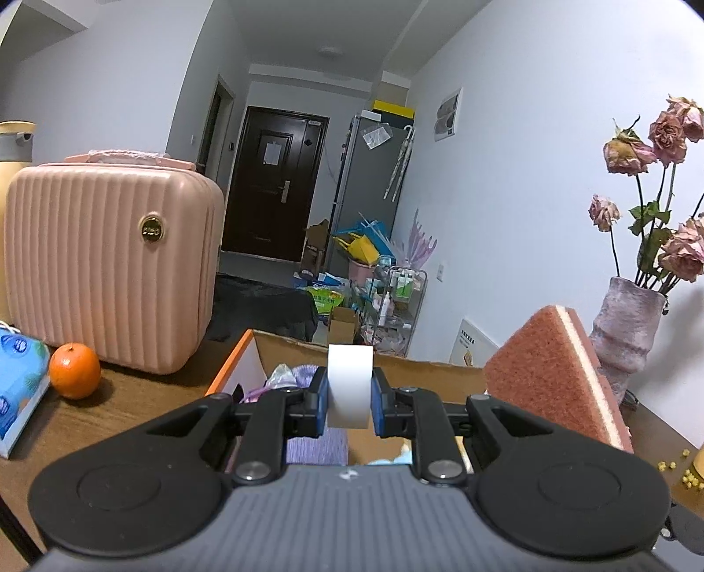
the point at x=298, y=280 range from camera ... 124.0 in
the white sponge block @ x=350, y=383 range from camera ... 5.4 in
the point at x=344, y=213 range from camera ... 112.5 in
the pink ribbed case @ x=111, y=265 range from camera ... 11.0 in
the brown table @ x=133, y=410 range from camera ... 10.7 in
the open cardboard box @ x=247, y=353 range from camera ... 13.4 in
